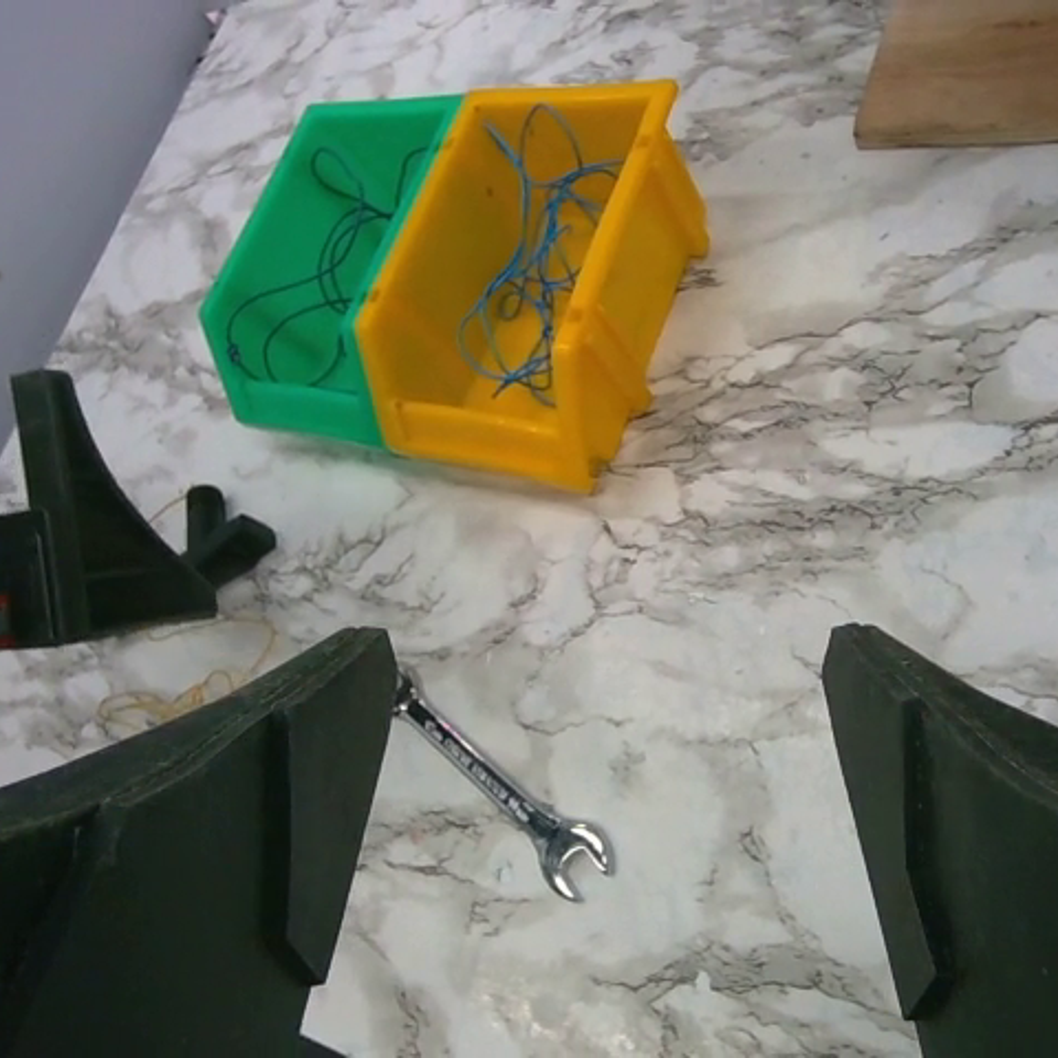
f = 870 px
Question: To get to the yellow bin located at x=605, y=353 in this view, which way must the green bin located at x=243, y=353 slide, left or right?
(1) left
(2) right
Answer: 2

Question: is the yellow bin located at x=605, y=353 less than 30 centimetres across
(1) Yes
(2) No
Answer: 1

